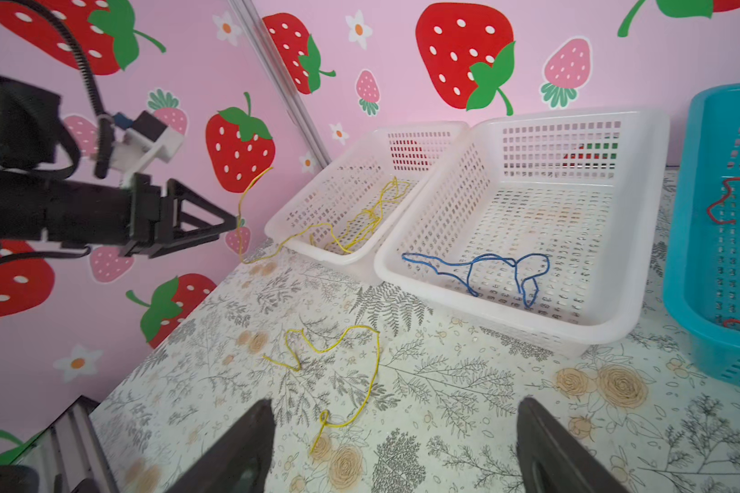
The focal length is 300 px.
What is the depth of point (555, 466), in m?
0.072
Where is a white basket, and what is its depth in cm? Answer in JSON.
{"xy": [547, 184], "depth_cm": 50.8}
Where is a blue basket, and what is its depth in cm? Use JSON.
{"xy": [725, 255], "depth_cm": 32.8}
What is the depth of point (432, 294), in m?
0.308
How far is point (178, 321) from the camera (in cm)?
69.0
